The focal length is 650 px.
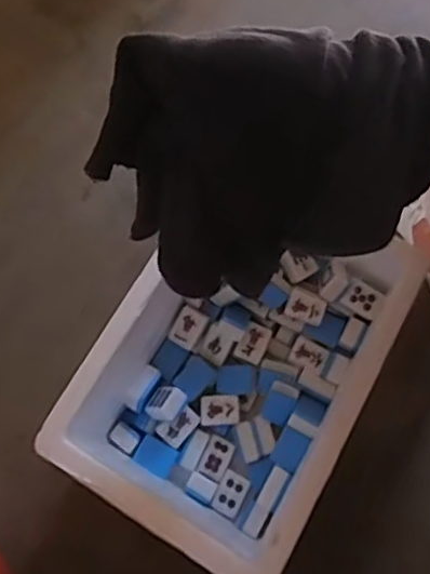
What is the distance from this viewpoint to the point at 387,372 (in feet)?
2.597

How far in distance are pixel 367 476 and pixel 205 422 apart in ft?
0.645

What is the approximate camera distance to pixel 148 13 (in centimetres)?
93.7

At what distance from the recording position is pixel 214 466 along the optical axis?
73.5 cm

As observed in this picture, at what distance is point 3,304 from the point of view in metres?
0.825

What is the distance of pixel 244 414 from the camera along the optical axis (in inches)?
28.97

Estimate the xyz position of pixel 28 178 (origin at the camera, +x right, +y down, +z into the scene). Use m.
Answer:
(-0.242, -0.145, 0.855)

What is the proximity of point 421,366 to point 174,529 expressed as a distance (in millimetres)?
363

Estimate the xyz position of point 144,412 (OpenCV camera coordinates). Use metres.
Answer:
(-0.073, 0.126, 0.731)

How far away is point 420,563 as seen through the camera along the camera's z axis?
743mm

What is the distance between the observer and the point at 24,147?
33.96 inches

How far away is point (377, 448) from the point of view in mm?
777

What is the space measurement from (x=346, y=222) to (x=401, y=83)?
0.077 meters

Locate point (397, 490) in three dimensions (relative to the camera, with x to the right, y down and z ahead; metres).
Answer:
(0.204, 0.218, 0.765)

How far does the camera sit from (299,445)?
2.301 feet

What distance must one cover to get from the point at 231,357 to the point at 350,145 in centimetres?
44.6
